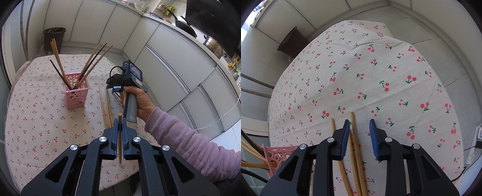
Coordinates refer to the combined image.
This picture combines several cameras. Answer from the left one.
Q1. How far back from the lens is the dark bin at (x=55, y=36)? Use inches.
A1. 22.0 in

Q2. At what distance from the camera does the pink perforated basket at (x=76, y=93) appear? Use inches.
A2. 9.4 in

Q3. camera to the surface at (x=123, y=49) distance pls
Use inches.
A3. 51.5 in

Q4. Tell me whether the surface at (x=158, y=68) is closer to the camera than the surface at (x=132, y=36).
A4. Yes

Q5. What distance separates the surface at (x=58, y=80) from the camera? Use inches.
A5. 12.9 in

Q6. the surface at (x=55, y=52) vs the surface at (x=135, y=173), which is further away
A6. The surface at (x=135, y=173)

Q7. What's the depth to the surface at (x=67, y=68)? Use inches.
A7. 15.1 in

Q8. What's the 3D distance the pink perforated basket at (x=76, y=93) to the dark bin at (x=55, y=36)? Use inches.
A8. 32.0 in

